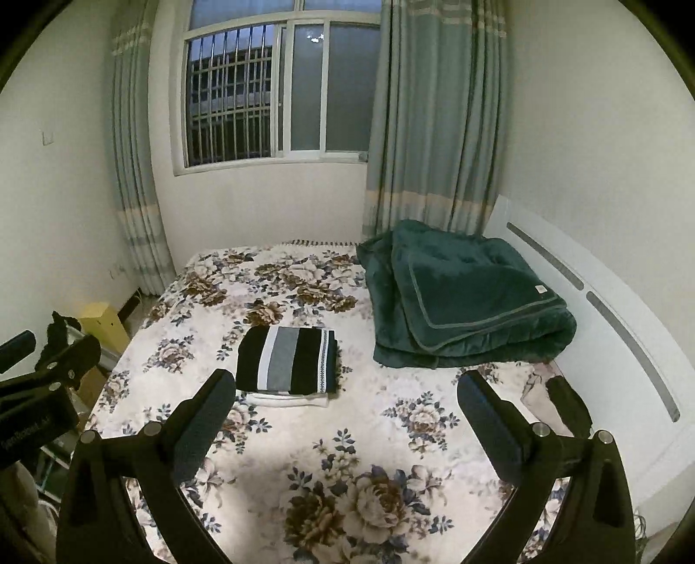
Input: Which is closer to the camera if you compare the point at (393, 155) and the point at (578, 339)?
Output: The point at (578, 339).
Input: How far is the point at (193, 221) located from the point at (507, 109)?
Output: 2.35 m.
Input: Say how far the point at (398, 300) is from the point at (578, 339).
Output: 0.81 m.
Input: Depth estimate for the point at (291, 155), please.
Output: 1.66 m.
